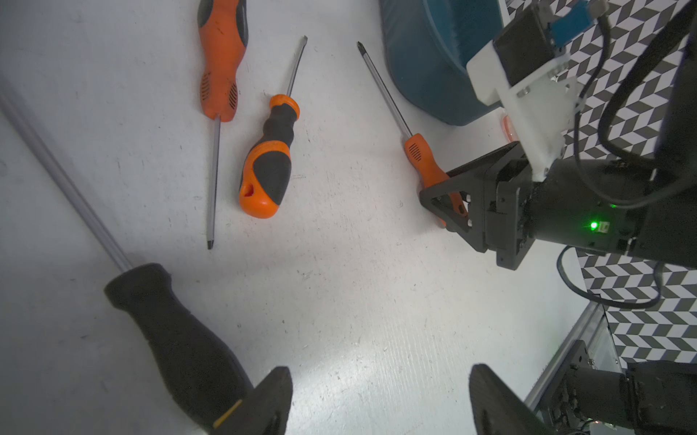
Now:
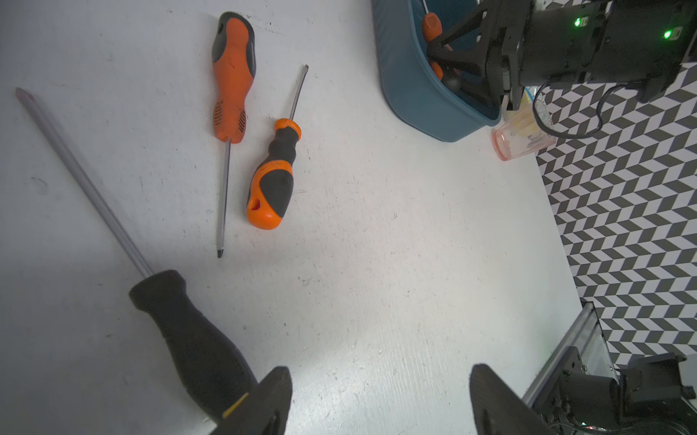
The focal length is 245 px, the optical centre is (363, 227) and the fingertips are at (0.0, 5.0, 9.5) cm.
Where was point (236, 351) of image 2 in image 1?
[228, 353]
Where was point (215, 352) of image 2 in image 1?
[204, 356]
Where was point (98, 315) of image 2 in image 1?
[71, 314]
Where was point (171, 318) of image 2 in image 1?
[153, 317]
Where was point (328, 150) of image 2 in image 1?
[329, 132]
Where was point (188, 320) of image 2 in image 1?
[173, 319]
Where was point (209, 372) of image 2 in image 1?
[197, 378]
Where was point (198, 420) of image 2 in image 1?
[188, 428]
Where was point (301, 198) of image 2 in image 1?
[301, 183]
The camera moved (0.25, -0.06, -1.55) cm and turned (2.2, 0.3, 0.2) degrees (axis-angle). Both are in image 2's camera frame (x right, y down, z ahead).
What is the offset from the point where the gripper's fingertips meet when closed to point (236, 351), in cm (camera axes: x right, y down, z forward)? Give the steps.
In image 1: (228, 353)
Lens distortion: small
With the camera's turn undone = (228, 353) rotated by (-2.2, -0.3, -0.2) degrees = (224, 366)
Shift in y = 366 - 351 = 15 px
Pixels from centre = 366 - 227 = 139 px
Depth = (focal length * move down - pixels from centre * move ahead) / shift = (245 * (-0.06) - 139 * (-1.55)) / 15 = (-14.7 - (-215.45)) / 15 = 200.75 / 15 = 13.4 cm
Right of the camera ≈ -7.1 cm
Down from the camera ≈ 6.3 cm
Offset = (right, down, depth) - fingertips = (-7.1, 6.3, 13.4) - (0.0, 5.0, 9.5) = (-7.1, 1.3, 3.9) cm
Between the fingers? no
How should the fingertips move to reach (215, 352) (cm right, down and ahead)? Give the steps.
In image 1: (204, 356)
Lens distortion: small
With the camera's turn undone = (204, 356) rotated by (-2.2, -0.3, -0.2) degrees = (199, 369)
Shift in y = 369 - 352 = 17 px
Pixels from centre = 369 - 227 = 142 px
Depth = (focal length * move down - pixels from centre * move ahead) / shift = (245 * (-0.06) - 142 * (-1.55)) / 17 = (-14.7 - (-220.1)) / 17 = 205.4 / 17 = 12.1 cm
Right of the camera ≈ -7.4 cm
Down from the camera ≈ 5.8 cm
Offset = (right, down, depth) - fingertips = (-7.4, 5.8, 12.1) - (0.0, 5.0, 9.5) = (-7.4, 0.8, 2.6) cm
Between the fingers? no
